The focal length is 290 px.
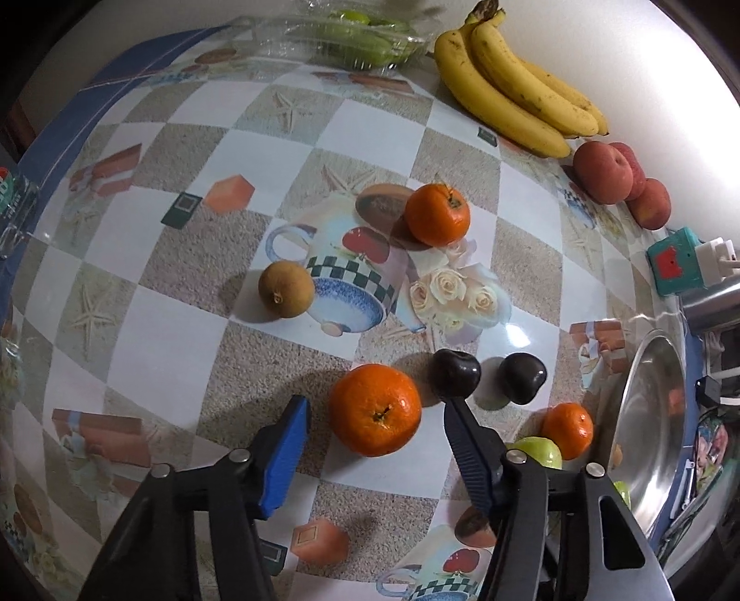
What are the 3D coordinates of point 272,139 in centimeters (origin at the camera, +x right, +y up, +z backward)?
(-6.9, 12.6, -15.3)

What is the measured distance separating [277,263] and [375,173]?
0.093 metres

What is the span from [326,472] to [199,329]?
9.6cm

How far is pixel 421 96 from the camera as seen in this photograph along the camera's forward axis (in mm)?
194

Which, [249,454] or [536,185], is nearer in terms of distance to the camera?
[249,454]

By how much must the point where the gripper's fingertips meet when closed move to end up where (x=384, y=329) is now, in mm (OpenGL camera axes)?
(5, 33, -16)

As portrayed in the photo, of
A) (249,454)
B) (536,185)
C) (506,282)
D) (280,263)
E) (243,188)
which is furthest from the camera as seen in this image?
(536,185)

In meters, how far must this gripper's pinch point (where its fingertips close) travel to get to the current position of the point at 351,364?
0.021

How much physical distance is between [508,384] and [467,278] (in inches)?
2.61

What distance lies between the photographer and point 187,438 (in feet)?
0.370

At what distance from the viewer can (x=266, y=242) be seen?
0.141 meters

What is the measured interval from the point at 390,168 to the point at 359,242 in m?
0.062

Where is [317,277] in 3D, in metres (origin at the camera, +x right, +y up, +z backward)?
(-0.030, 0.025, -0.143)

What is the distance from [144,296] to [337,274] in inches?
4.45

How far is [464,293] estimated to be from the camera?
159 mm

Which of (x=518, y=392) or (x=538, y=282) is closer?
(x=518, y=392)

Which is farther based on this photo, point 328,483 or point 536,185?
point 536,185

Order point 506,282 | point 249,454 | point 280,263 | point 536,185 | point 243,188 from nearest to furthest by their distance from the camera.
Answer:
point 249,454 < point 280,263 < point 243,188 < point 506,282 < point 536,185

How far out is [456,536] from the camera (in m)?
0.130

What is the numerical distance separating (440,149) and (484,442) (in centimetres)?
19.5

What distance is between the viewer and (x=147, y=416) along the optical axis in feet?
0.357

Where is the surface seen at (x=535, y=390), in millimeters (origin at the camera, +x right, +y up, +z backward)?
(89, -36, -136)

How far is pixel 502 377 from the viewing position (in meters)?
0.145

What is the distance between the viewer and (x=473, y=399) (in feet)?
0.489

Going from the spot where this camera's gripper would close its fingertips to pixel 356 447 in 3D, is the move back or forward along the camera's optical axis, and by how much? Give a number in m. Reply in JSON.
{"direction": "back", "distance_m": 0.023}

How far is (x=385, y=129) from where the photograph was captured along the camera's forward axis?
6.77 inches

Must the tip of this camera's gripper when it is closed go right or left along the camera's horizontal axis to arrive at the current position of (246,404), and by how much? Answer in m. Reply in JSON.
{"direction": "left", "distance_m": 0.062}
